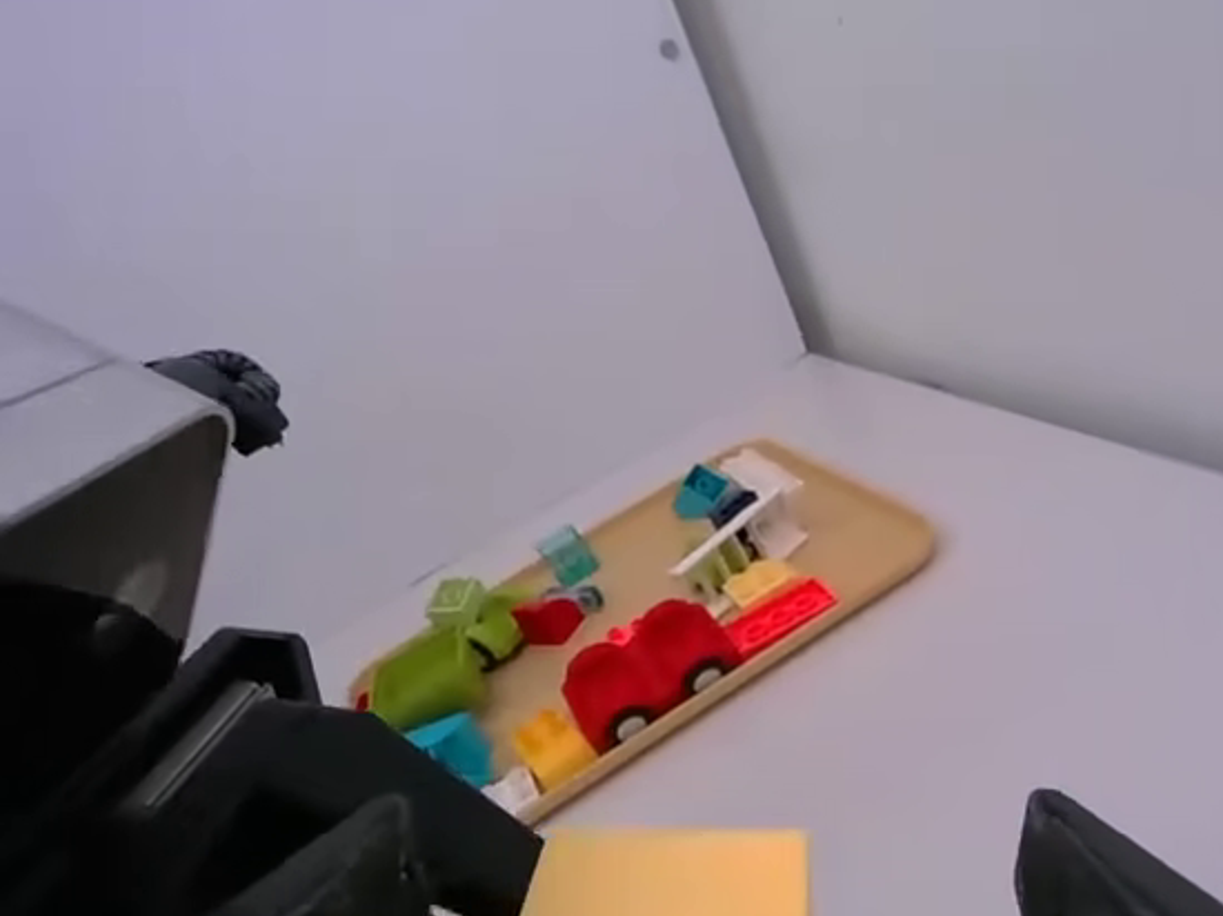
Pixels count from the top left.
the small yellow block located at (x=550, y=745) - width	3.3 cm
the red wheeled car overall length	9.3 cm
